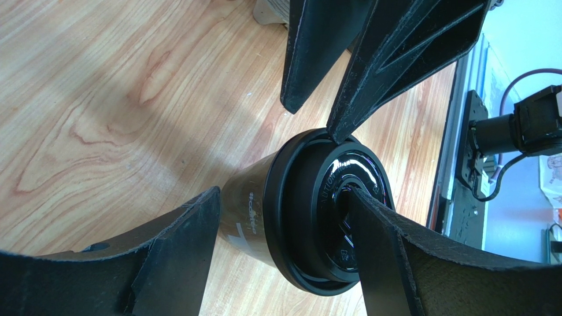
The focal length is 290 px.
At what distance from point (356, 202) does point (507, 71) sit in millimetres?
815

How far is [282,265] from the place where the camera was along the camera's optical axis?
0.427 feet

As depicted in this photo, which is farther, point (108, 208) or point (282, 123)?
point (282, 123)

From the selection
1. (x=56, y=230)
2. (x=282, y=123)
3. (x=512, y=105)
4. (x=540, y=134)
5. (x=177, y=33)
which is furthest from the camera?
(x=512, y=105)

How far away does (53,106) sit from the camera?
170 millimetres

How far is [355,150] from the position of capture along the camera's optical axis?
155 mm

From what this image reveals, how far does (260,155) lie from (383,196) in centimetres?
11.8

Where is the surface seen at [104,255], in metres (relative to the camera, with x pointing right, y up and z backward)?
(-0.039, -0.021, -0.062)

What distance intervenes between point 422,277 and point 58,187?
0.189 meters

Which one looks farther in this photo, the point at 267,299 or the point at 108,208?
the point at 267,299

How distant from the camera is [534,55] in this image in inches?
25.53

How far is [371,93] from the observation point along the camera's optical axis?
0.124 meters

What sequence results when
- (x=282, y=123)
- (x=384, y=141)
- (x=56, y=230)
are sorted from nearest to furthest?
(x=56, y=230)
(x=282, y=123)
(x=384, y=141)

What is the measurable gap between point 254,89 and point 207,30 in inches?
2.40

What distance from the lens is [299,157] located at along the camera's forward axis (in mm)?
145

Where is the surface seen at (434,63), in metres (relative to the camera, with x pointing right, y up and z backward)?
(0.072, 0.045, -0.132)

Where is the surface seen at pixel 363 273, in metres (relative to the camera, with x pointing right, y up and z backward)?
(0.034, -0.048, -0.118)

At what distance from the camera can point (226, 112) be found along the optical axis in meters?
0.235

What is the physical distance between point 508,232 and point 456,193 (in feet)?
0.701

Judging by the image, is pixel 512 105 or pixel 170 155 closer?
pixel 170 155

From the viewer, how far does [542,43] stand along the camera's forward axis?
625 mm

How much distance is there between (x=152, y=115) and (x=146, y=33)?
0.061 meters

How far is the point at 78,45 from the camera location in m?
0.182
